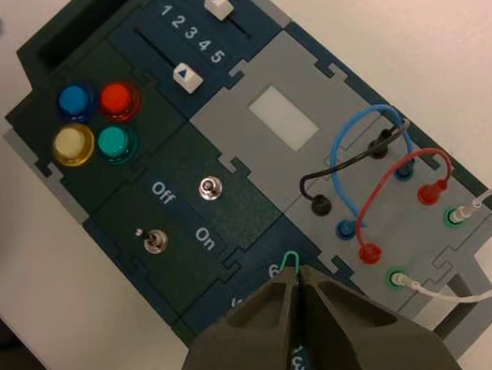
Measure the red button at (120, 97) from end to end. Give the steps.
Actual size ≈ 2.8 cm
Endpoints: (120, 82), (120, 121)
Size in the image = 121 - 82 = 39 px
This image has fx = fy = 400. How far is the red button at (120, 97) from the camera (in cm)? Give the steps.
Distance from the camera = focal length * actual size / size in the image = 400 * 2.8 / 39 = 28.7 cm
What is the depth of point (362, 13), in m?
0.365
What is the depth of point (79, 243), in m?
0.370
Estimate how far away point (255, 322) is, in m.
0.092
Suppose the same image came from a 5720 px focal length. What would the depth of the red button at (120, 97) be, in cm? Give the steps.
Distance from the camera = focal length * actual size / size in the image = 5720 * 2.8 / 39 = 410.7 cm
